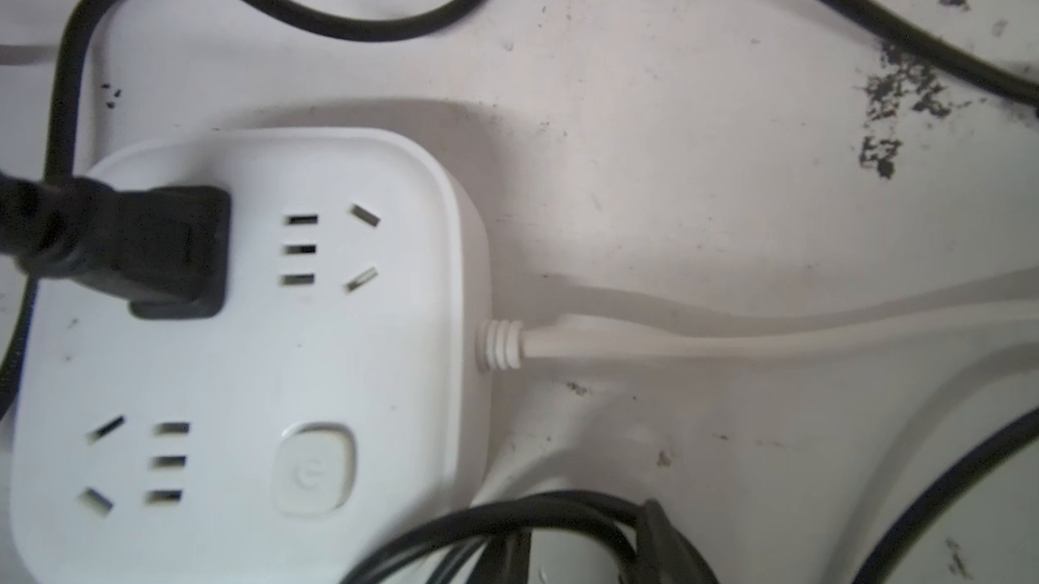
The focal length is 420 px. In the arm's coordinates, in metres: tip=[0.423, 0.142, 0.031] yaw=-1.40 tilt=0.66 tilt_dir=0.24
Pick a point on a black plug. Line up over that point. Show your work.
Black plug: pixel (138, 245)
Going straight down, the gripper lands at: (585, 523)
Error right in the image ≈ -0.080 m
Error up in the image ≈ 0.051 m
Image right, in the arm's axes = (cos(yaw), sin(yaw)) = (cos(-1.40), sin(-1.40)) = (0.170, -0.985)
Image up, in the arm's axes = (-sin(yaw), cos(yaw)) = (0.985, 0.170)
Move = error right × image right + error up × image up = -0.080 × (0.170, -0.985) + 0.051 × (0.985, 0.170) = (0.037, 0.087) m
Target = tip + move = (0.423, 0.142) + (0.037, 0.087) = (0.460, 0.229) m
Distance to move = √(0.037² + 0.087²) = 0.095 m
Already lined up (within 0.02 m)? 0.095 ≥ 0.02, so no
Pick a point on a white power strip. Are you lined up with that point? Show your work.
White power strip: pixel (230, 448)
Going straight down, the gripper lands at: (585, 523)
Error right in the image ≈ -0.073 m
Error up in the image ≈ 0.016 m
Image right, in the arm's axes = (cos(yaw), sin(yaw)) = (cos(-1.40), sin(-1.40)) = (0.170, -0.985)
Image up, in the arm's axes = (-sin(yaw), cos(yaw)) = (0.985, 0.170)
Move = error right × image right + error up × image up = -0.073 × (0.170, -0.985) + 0.016 × (0.985, 0.170) = (0.003, 0.075) m
Target = tip + move = (0.423, 0.142) + (0.003, 0.075) = (0.426, 0.217) m
Distance to move = √(0.003² + 0.075²) = 0.075 m
Lined up (within 0.02 m)? 0.075 ≥ 0.02, so no
